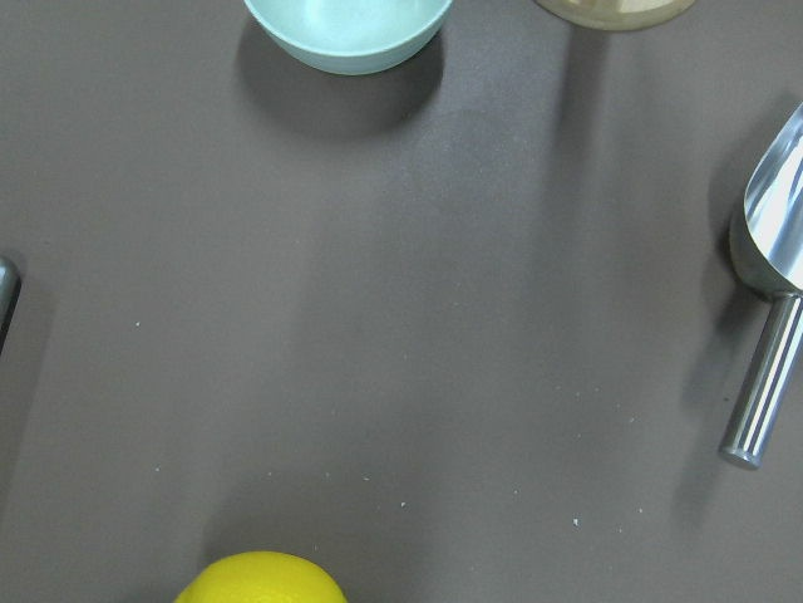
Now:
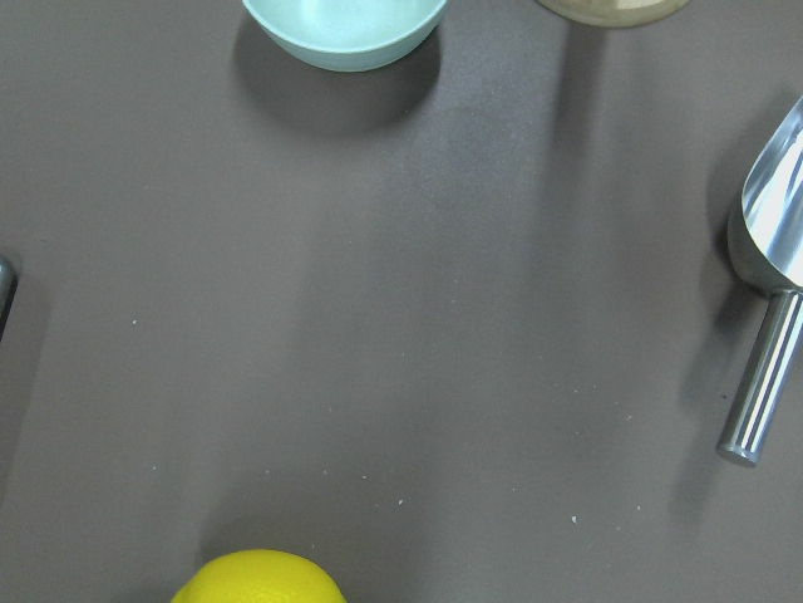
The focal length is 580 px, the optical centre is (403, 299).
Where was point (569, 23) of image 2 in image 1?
[571, 26]
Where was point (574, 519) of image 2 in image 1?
[575, 521]
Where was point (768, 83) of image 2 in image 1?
[770, 86]
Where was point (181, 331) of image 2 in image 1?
[184, 332]
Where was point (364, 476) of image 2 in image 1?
[366, 478]
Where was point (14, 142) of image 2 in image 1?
[18, 144]
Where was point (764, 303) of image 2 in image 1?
[766, 306]
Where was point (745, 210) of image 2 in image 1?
[748, 213]
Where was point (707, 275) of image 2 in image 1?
[708, 278]
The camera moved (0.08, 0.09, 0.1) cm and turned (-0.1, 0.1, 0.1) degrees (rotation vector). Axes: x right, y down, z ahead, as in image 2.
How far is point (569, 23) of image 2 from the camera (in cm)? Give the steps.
In image 1: (571, 26)
Lens distortion: small
Corrected for the turn = (571, 26) rotated by (0.1, -0.1, -0.1) degrees = (570, 25)
Shift in y = 25 − 23 = 2 px, too small to triangulate
Depth ≈ 38.4 cm
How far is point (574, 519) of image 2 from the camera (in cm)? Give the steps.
In image 1: (575, 521)
Lens distortion: small
Corrected for the turn = (575, 521) rotated by (0.1, -0.1, -0.1) degrees = (574, 519)
Shift in x = 574 − 574 = 0 px, too small to triangulate
Depth ≈ 32.6 cm
